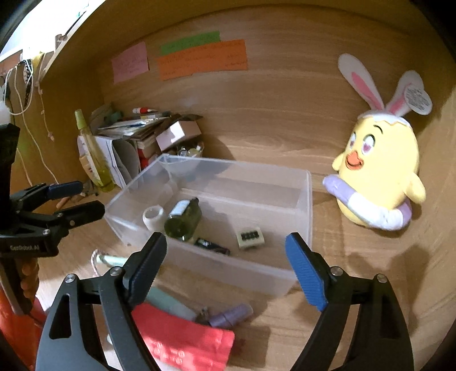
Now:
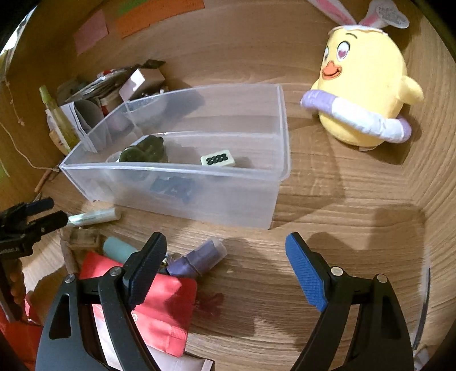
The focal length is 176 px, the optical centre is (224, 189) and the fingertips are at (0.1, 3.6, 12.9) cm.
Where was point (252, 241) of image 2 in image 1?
[272, 304]
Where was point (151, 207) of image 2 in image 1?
[188, 266]
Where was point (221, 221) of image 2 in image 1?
[248, 287]
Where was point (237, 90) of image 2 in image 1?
[273, 170]
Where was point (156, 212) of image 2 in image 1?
[193, 271]
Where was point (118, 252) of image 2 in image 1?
[161, 301]
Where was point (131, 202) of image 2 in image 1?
[170, 257]
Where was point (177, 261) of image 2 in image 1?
[216, 316]
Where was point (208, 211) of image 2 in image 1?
[239, 280]
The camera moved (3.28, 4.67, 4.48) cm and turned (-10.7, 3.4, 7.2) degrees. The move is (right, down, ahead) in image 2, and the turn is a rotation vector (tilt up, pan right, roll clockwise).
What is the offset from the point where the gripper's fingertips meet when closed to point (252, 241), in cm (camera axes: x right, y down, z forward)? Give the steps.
Match in image 1: (272, 304)
Lens distortion: too large to triangulate
Depth by eye ~ 14.5 cm
Right of the camera ~ 2.4 cm
Down from the camera ~ 4.5 cm
Offset = (right, down, depth) - fingertips = (2.4, 4.5, 14.5) - (0.1, 3.6, 12.9) = (2.3, 0.9, 1.6) cm
Between the fingers? maybe
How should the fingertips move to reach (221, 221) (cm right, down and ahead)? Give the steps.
Match in image 1: (248, 287)
Lens distortion: too large to triangulate
Depth by eye ~ 15.6 cm
Right of the camera = (x - centre x) * depth / focal length = (221 - 224) * 15.6 / 176 = -0.3 cm
Down from the camera = (y - centre y) * depth / focal length = (221 - 189) * 15.6 / 176 = 2.8 cm
Offset = (right, down, depth) - fingertips = (-0.3, 2.8, 15.6) - (0.1, 3.6, 12.9) = (-0.4, -0.8, 2.7) cm
Between the fingers? no
